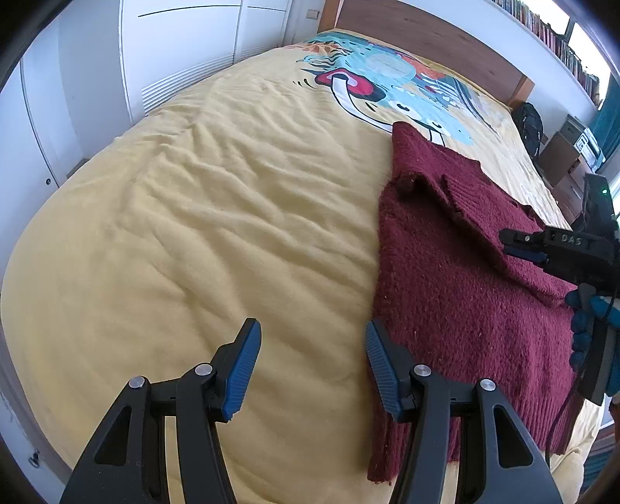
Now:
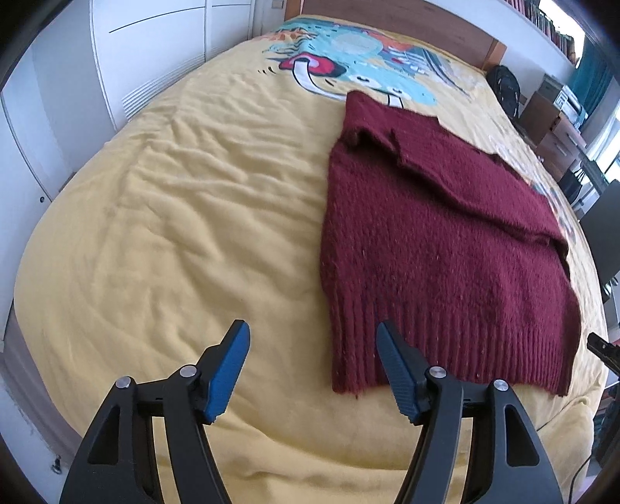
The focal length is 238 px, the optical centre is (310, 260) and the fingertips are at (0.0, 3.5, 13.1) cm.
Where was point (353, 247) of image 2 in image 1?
[406, 328]
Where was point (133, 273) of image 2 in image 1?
[132, 325]
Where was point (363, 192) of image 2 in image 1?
[417, 256]
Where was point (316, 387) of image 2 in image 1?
[347, 471]
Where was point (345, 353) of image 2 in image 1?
[387, 449]
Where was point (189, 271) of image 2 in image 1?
[204, 333]
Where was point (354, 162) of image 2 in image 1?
[407, 215]
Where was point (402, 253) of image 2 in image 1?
[450, 332]
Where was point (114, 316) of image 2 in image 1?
[107, 373]
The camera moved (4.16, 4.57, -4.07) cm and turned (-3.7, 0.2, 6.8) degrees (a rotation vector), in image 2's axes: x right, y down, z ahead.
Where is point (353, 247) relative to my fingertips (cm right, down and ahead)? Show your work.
Match in image 1: (406, 328)
Lens distortion: too large to triangulate
Depth by eye ≈ 21.8 cm
Right of the camera = (x - centre x) * depth / focal length = (353 - 310) * 21.8 / 238 = 3.9 cm
Down from the camera = (y - centre y) * depth / focal length = (247 - 260) * 21.8 / 238 = -1.2 cm
From the fingertips = (right, down, depth) - fingertips = (3.9, -1.2, 21.8) - (0.0, 3.5, 13.1) = (3.9, -4.7, 8.7) cm
Between the fingers? no
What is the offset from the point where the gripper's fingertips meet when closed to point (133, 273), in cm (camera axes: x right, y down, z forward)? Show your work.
Match in image 1: (132, 325)
Lens distortion: too large to triangulate
Depth by eye ≈ 19.3 cm
Right of the camera ≈ -18.0 cm
Down from the camera ≈ 1.3 cm
From the fingertips = (right, down, depth) - fingertips = (-18.0, 1.3, 19.3) - (0.0, 3.5, 13.1) = (-18.0, -2.2, 6.2) cm
Between the fingers? no
